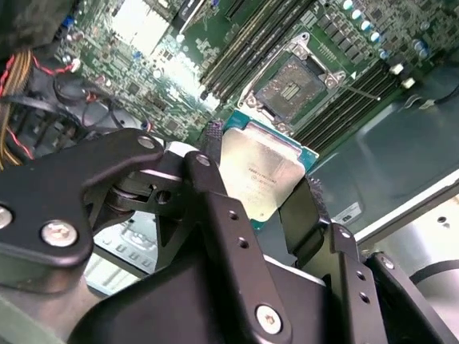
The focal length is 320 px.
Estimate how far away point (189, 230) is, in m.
0.091
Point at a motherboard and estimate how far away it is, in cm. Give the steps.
Pixel: (312, 67)
Endpoints: (84, 76), (423, 76)
Apparent size = 423 - 84 = 339 px
Real size ≈ 36.2 cm
Depth = focal length × real size / apparent size = 320 × 36.2 / 339 = 34.2 cm
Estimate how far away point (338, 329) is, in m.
0.075
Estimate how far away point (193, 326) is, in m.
0.062
